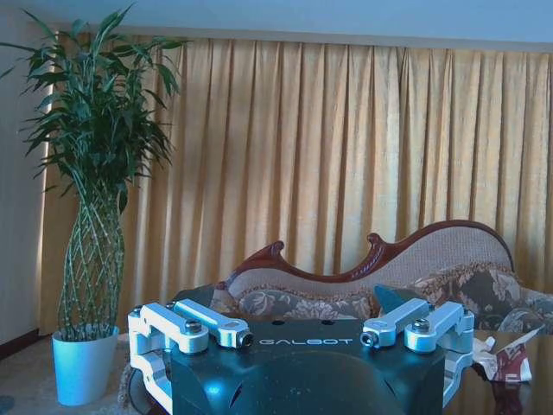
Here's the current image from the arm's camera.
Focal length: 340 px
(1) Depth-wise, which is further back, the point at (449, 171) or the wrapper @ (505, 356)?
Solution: The point at (449, 171).
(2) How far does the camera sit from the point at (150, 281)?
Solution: 256 centimetres.
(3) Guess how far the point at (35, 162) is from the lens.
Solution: 244 centimetres.
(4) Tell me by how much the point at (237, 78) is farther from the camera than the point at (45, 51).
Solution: 67 centimetres.
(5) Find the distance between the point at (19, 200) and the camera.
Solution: 234 centimetres.
